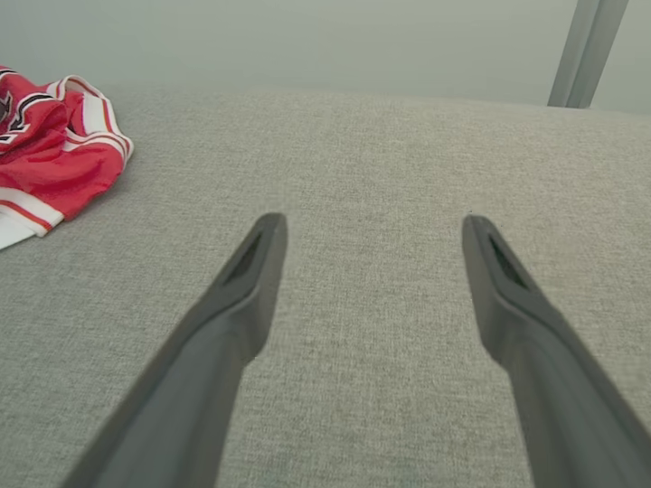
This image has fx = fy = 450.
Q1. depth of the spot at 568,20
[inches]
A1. 23.3 in

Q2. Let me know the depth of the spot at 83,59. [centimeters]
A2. 75.6 cm

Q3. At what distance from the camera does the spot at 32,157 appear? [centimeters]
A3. 28.2 cm

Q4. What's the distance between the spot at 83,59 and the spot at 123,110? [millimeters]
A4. 482 mm

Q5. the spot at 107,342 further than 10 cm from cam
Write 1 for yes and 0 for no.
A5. 1

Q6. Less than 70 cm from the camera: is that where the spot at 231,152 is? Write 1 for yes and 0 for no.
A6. 1

